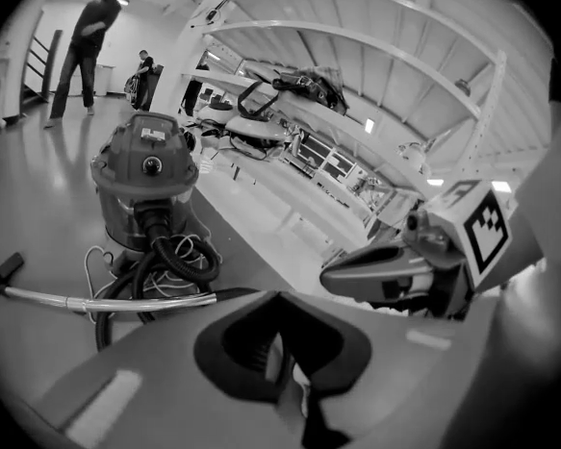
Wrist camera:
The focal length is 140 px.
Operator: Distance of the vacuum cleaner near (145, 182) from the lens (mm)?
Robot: 239mm
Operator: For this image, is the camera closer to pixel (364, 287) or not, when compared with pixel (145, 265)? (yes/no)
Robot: yes
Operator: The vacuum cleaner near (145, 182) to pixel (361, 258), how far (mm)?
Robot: 420mm
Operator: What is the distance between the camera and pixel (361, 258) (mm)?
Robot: 158mm
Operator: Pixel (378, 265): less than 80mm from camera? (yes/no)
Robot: no
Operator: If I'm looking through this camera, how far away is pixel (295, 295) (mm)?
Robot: 100mm
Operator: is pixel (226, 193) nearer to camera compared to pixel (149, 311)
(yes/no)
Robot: no
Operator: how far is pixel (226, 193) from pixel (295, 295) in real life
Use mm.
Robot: 1289mm
